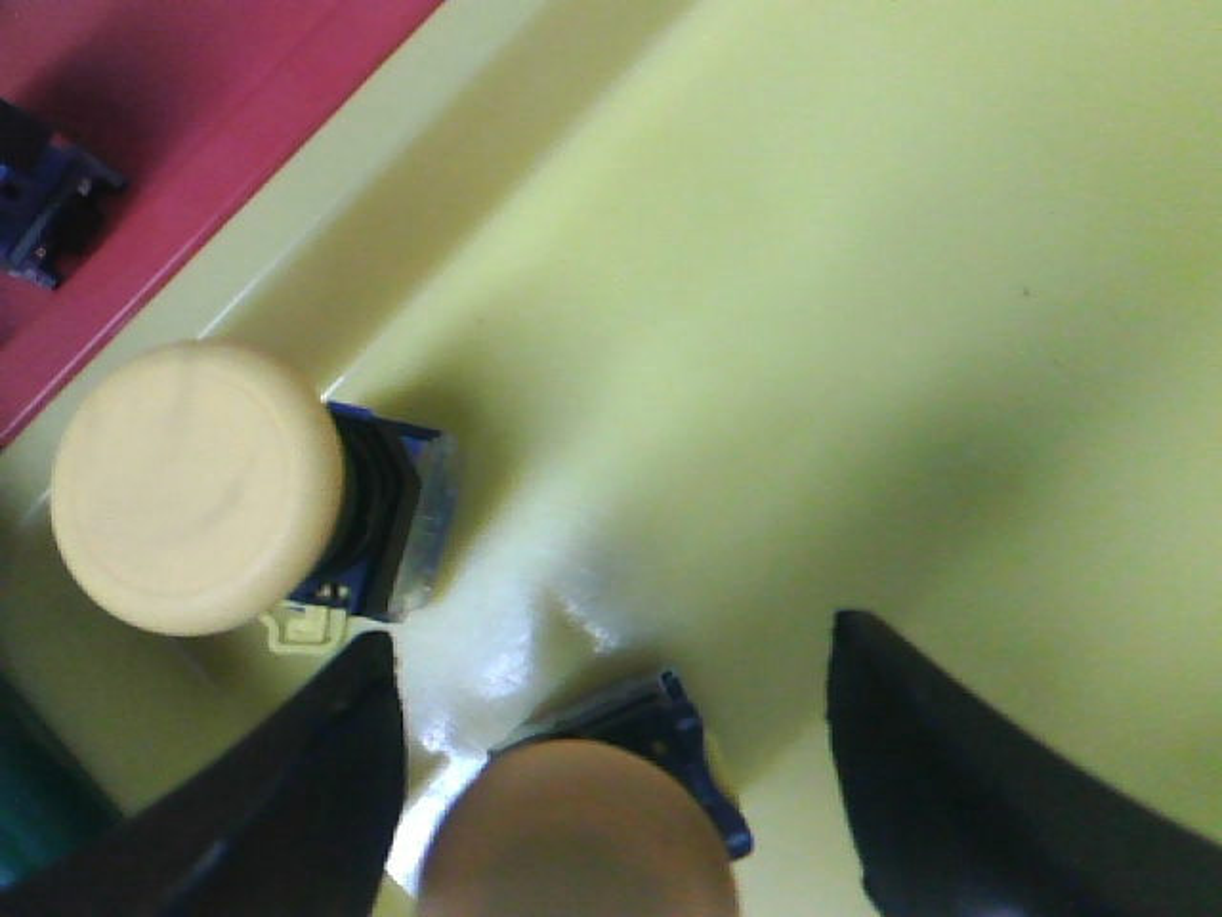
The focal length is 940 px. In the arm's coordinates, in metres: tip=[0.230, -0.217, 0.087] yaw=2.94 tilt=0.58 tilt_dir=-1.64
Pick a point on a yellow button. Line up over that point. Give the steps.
Yellow button: at (197, 478)
Going straight down, the gripper lands at: (656, 675)
Error right in the image ≈ -0.054 m
Error up in the image ≈ 0.029 m
Image right, in the arm's axes = (cos(yaw), sin(yaw)) = (cos(2.94), sin(2.94)) = (-0.980, 0.200)
Image up, in the arm's axes = (-sin(yaw), cos(yaw)) = (-0.200, -0.980)
Move = error right × image right + error up × image up = -0.054 × (-0.980, 0.200) + 0.029 × (-0.200, -0.980) = (0.047, -0.039) m
New position = tip + move = (0.230, -0.217) + (0.047, -0.039) = (0.277, -0.256) m
Distance to move = √(0.047² + (-0.039)²) = 0.061 m
Lined up to begin with (within 0.02 m)? 0.061 ≥ 0.02, so no
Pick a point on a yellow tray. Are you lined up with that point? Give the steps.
Yellow tray: at (799, 310)
Going straight down, the gripper lands at: (656, 675)
Error right in the image ≈ 0.032 m
Error up in the image ≈ 0.073 m
Image right, in the arm's axes = (cos(yaw), sin(yaw)) = (cos(2.94), sin(2.94)) = (-0.980, 0.200)
Image up, in the arm's axes = (-sin(yaw), cos(yaw)) = (-0.200, -0.980)
Move = error right × image right + error up × image up = 0.032 × (-0.980, 0.200) + 0.073 × (-0.200, -0.980) = (-0.046, -0.065) m
New position = tip + move = (0.230, -0.217) + (-0.046, -0.065) = (0.184, -0.282) m
Distance to move = √((-0.046)² + (-0.065)²) = 0.080 m
Lined up (within 0.02 m)? 0.080 ≥ 0.02, so no
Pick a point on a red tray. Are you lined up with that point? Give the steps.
Red tray: at (193, 94)
Going straight down, the gripper lands at: (656, 675)
Error right in the image ≈ -0.099 m
Error up in the image ≈ 0.129 m
Image right, in the arm's axes = (cos(yaw), sin(yaw)) = (cos(2.94), sin(2.94)) = (-0.980, 0.200)
Image up, in the arm's axes = (-sin(yaw), cos(yaw)) = (-0.200, -0.980)
Move = error right × image right + error up × image up = -0.099 × (-0.980, 0.200) + 0.129 × (-0.200, -0.980) = (0.071, -0.146) m
New position = tip + move = (0.230, -0.217) + (0.071, -0.146) = (0.301, -0.363) m
Distance to move = √(0.071² + (-0.146)²) = 0.162 m
Lined up (within 0.02 m)? 0.162 ≥ 0.02, so no
